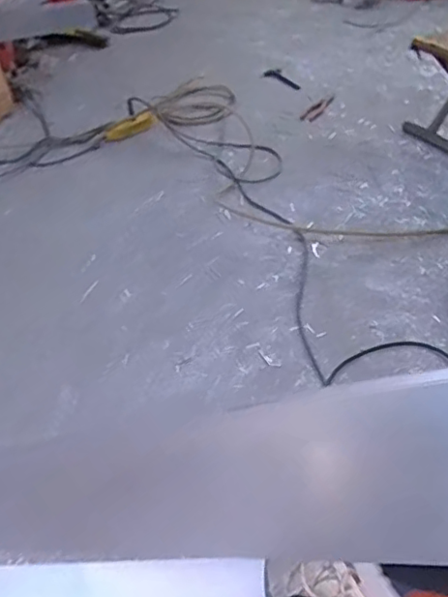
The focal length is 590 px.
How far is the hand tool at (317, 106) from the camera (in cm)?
186.6
